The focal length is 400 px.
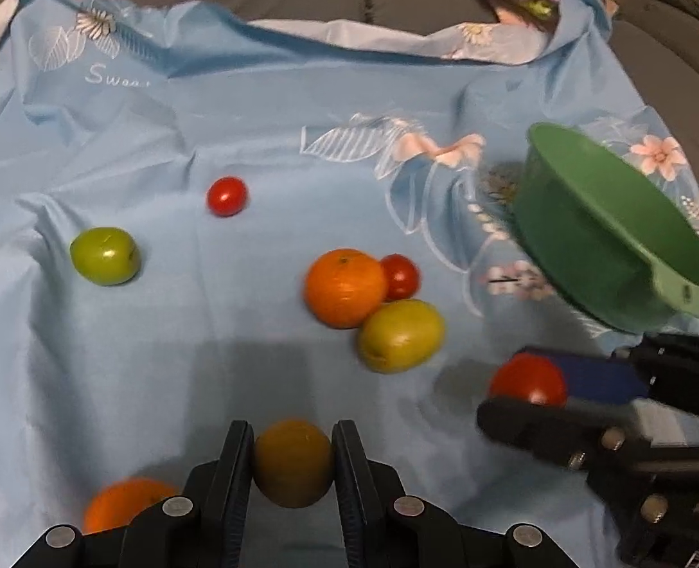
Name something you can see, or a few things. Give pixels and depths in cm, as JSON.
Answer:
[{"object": "brownish fruit", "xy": [292, 462], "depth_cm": 9.6}]

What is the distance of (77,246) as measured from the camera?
0.597 feet

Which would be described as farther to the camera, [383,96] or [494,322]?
[383,96]

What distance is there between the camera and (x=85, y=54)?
0.349 m

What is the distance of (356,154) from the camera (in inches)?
11.96

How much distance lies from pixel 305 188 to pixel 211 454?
0.199m

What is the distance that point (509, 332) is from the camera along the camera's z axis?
0.724 feet

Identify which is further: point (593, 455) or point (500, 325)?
point (500, 325)

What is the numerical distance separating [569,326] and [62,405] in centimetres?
26.4

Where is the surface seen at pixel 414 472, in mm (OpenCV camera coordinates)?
(31, 83, 162)

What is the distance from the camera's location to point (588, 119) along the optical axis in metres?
0.593

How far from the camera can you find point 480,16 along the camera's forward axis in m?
0.580

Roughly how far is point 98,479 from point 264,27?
527mm

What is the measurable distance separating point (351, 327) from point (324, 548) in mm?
107

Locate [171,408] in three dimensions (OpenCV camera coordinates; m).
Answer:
(-0.080, 0.056, 0.160)

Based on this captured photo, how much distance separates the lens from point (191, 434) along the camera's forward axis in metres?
0.154

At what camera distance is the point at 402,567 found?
0.200ft
